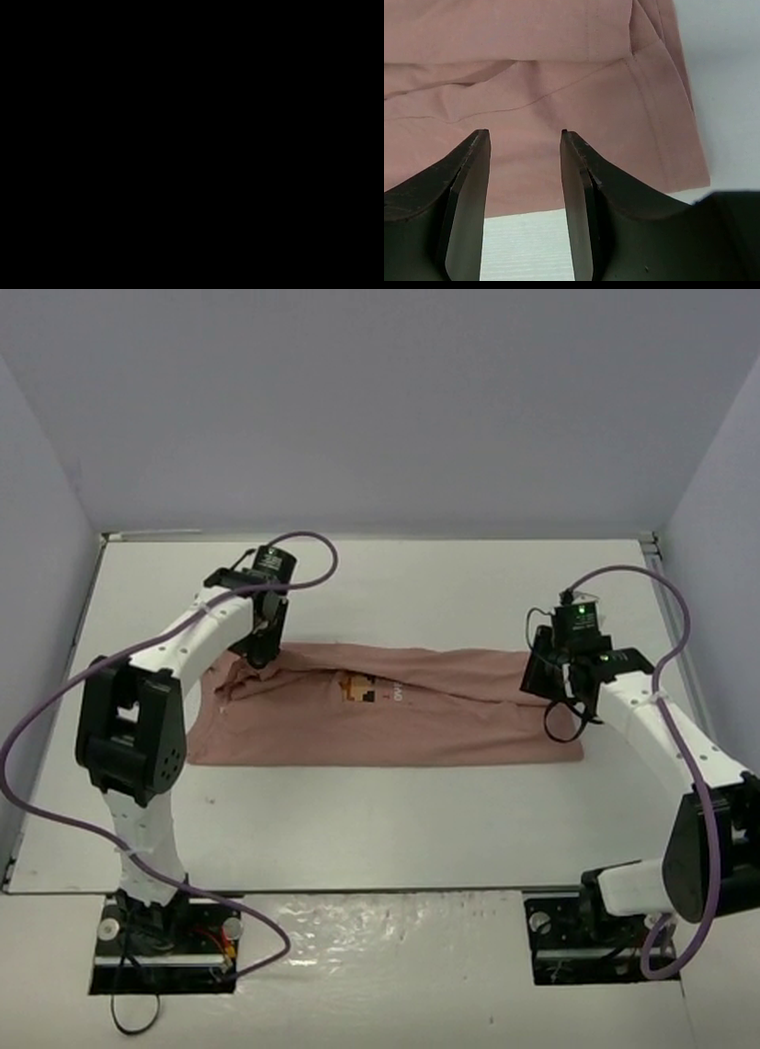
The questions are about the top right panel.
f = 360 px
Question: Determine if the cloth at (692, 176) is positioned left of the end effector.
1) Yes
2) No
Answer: 2

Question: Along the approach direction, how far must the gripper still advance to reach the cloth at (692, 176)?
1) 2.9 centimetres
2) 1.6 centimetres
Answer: 1

